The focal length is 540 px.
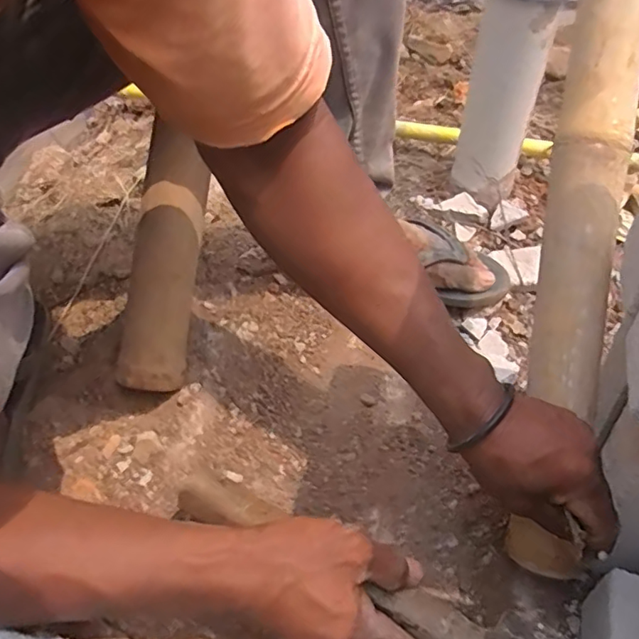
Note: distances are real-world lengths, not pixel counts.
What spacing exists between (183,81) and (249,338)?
360 mm

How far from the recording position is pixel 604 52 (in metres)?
0.367

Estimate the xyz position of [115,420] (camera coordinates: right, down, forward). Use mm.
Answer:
(-182, 90, 507)

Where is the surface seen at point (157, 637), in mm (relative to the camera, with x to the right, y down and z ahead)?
(-113, 226, 401)

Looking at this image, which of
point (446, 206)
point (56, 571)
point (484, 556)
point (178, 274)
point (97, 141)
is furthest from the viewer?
point (97, 141)

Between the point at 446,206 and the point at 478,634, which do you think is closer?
the point at 478,634

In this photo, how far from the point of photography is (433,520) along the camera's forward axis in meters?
0.462

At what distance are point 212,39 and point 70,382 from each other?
401mm

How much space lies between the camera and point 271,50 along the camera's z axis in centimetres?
26.2

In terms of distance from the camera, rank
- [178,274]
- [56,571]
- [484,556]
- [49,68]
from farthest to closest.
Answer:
[178,274], [484,556], [49,68], [56,571]

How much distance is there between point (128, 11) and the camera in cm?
23.2

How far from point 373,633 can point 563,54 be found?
3.387 ft

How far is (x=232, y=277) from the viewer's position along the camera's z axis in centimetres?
63.2

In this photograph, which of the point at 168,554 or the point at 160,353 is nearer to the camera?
the point at 168,554

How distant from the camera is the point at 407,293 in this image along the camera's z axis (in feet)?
1.135

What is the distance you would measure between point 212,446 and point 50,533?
21.7 centimetres

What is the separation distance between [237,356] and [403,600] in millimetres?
310

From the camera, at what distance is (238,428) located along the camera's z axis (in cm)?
51.9

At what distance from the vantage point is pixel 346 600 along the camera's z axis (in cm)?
29.8

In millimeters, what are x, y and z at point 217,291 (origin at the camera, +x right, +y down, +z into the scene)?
(-114, -33, 621)

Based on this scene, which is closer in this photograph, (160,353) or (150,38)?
(150,38)

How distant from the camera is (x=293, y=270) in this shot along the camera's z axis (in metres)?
0.368

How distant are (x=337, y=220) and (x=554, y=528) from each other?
9.78 inches
